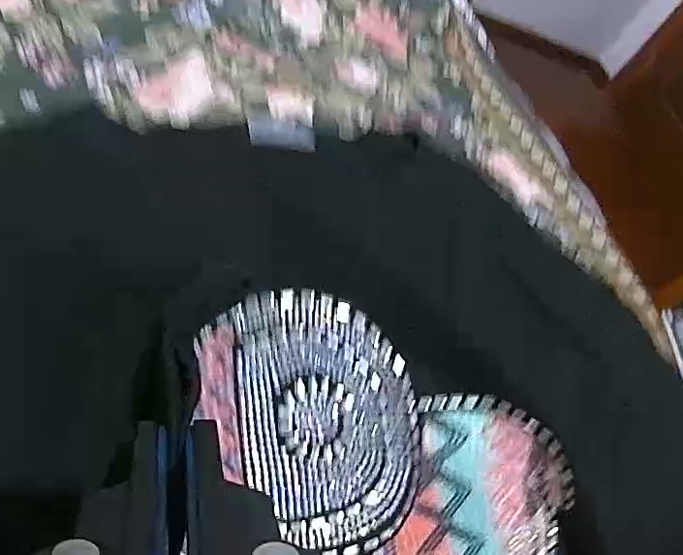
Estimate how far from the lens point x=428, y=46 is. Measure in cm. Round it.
49 centimeters.

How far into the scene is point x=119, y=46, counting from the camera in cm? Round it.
32 centimeters.

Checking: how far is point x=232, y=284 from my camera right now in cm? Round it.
18 centimeters.

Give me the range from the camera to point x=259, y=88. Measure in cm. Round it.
30 centimeters.

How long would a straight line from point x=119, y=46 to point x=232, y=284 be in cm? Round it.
22 centimeters.

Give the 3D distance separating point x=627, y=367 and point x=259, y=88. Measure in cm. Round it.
25 centimeters.

